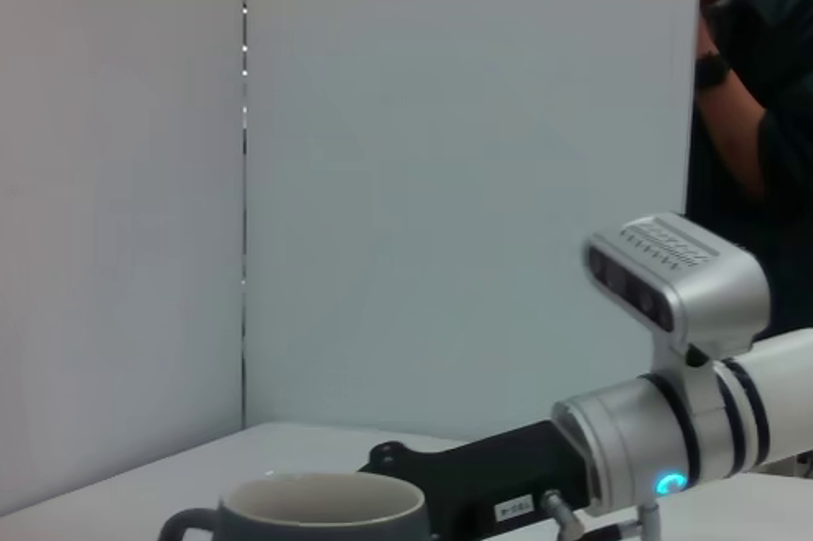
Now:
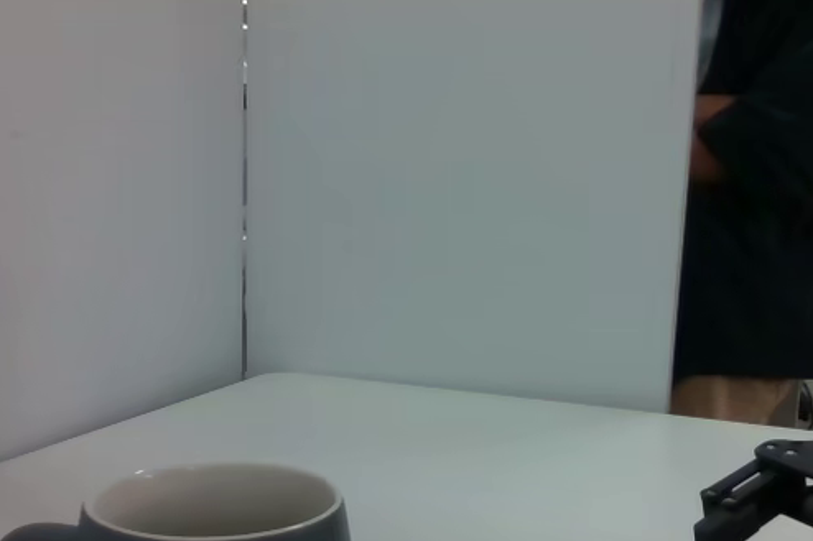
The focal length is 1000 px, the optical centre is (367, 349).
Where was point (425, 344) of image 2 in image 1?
[425, 389]
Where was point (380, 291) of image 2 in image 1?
[380, 337]
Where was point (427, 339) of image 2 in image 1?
[427, 384]
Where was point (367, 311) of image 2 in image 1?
[367, 357]
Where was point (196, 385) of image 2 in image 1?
[197, 434]
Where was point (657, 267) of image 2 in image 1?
hidden
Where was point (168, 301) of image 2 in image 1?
[168, 351]
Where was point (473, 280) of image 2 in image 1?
[472, 325]
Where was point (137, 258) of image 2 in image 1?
[137, 309]
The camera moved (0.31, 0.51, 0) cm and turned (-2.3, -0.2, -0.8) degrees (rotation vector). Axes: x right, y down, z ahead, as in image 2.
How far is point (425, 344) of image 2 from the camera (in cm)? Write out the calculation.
In image 1: (425, 389)
Lens distortion: small
Without the rotation = (425, 389) rotated by (2.3, 0.2, 0.8) degrees = (428, 350)
Parallax in y = 350 − 344 = 6 px, too small to triangulate
Depth by eye ≈ 85.7 cm
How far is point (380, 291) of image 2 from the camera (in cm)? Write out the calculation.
In image 1: (380, 337)
Lens distortion: small
Without the rotation = (380, 337) rotated by (2.3, 0.2, 0.8) degrees = (384, 297)
Parallax in y = 297 − 291 = 6 px, too small to triangulate
Depth by eye ≈ 86.0 cm
